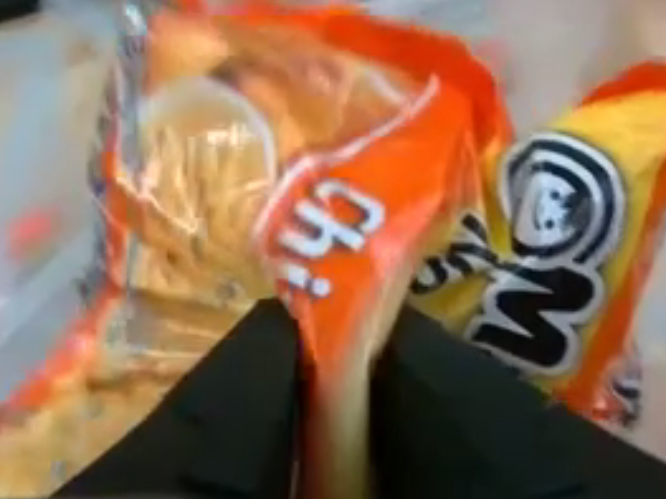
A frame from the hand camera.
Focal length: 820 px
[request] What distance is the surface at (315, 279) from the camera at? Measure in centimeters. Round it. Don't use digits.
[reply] nine centimetres
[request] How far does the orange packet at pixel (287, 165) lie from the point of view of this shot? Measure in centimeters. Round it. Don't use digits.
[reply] ten centimetres
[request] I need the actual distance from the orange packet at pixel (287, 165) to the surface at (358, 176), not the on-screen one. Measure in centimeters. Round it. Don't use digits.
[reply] one centimetre
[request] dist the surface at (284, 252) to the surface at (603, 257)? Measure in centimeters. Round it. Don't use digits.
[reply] four centimetres
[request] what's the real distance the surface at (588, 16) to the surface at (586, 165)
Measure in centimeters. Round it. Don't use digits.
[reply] thirty-six centimetres
